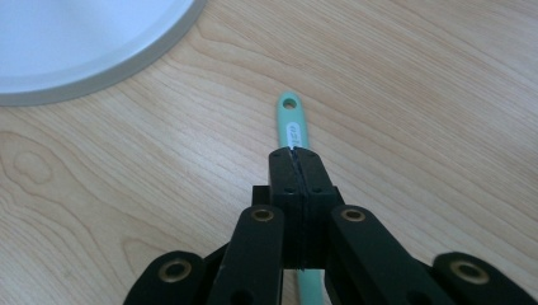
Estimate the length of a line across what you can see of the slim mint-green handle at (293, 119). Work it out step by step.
True size ≈ 1.4 cm
Endpoints: (278, 121), (304, 119)
Size in the image = √((304 - 278)² + (121 - 119)²) = 26 px
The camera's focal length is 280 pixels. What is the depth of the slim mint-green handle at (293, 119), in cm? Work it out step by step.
Depth = focal length · true size / size in the image = 280 · 1.4 / 26 = 15.1 cm
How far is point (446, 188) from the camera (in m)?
0.140
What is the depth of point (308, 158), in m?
0.100
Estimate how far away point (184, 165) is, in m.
0.142
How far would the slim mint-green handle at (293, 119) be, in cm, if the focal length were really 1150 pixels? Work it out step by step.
Depth = focal length · true size / size in the image = 1150 · 1.4 / 26 = 61.9 cm
